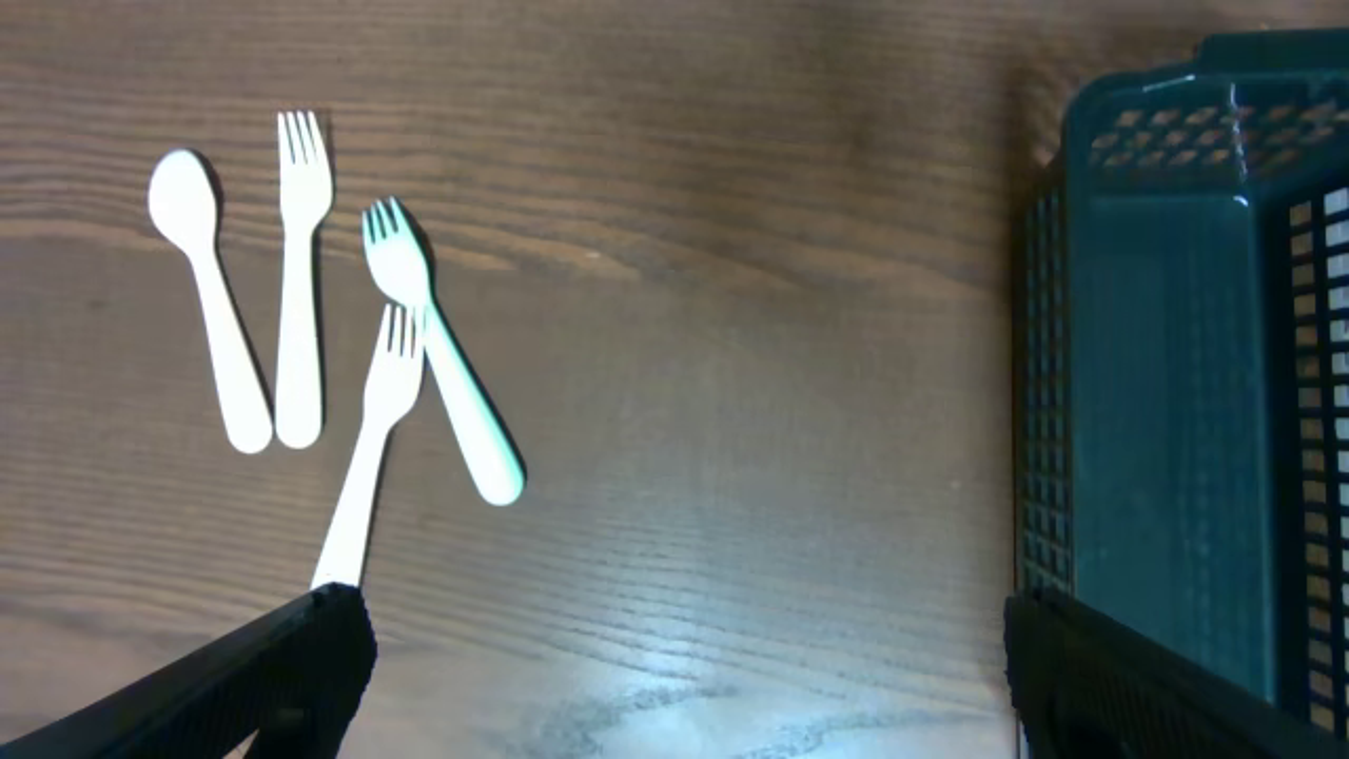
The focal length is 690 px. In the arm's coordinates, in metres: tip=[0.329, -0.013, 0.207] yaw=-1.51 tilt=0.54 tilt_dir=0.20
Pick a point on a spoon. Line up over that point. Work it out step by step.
Spoon: at (180, 182)
Spot straight below the gripper: (715, 495)
Offset right in the picture ~ -0.273 m
Offset up in the picture ~ 0.154 m
Picture right, in the arm's axes = (cos(yaw), sin(yaw)) = (cos(-1.51), sin(-1.51)) = (0.061, -0.998)
Picture up, in the arm's axes = (-sin(yaw), cos(yaw)) = (0.998, 0.061)
Move = offset right * picture right + offset up * picture up = -0.273 * (0.061, -0.998) + 0.154 * (0.998, 0.061) = (0.137, 0.282) m
Goal = tip + move = (0.329, -0.013) + (0.137, 0.282) = (0.466, 0.269) m
Distance to move = sqrt(0.137**2 + 0.282**2) = 0.314 m
Lined up before the move (within 0.02 m)? 0.314 >= 0.02, so no
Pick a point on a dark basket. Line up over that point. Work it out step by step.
Dark basket: at (1183, 287)
Spot straight below the gripper: (715, 495)
Offset right in the picture ~ 0.203 m
Offset up in the picture ~ 0.092 m
Picture right, in the arm's axes = (cos(yaw), sin(yaw)) = (cos(-1.51), sin(-1.51)) = (0.061, -0.998)
Picture up, in the arm's axes = (-sin(yaw), cos(yaw)) = (0.998, 0.061)
Move = offset right * picture right + offset up * picture up = 0.203 * (0.061, -0.998) + 0.092 * (0.998, 0.061) = (0.104, -0.197) m
Goal = tip + move = (0.329, -0.013) + (0.104, -0.197) = (0.433, -0.210) m
Distance to move = sqrt(0.104**2 + (-0.197)**2) = 0.223 m
Lined up before the move (within 0.02 m)? 0.223 >= 0.02, so no
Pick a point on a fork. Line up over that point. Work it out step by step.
Fork: at (306, 176)
Spot straight below the gripper: (715, 495)
Offset right in the picture ~ -0.205 m
Offset up in the picture ~ 0.156 m
Picture right, in the arm's axes = (cos(yaw), sin(yaw)) = (cos(-1.51), sin(-1.51)) = (0.061, -0.998)
Picture up, in the arm's axes = (-sin(yaw), cos(yaw)) = (0.998, 0.061)
Move = offset right * picture right + offset up * picture up = -0.205 * (0.061, -0.998) + 0.156 * (0.998, 0.061) = (0.143, 0.214) m
Goal = tip + move = (0.329, -0.013) + (0.143, 0.214) = (0.472, 0.201) m
Distance to move = sqrt(0.143**2 + 0.214**2) = 0.257 m
Lined up before the move (within 0.02 m)? 0.257 >= 0.02, so no
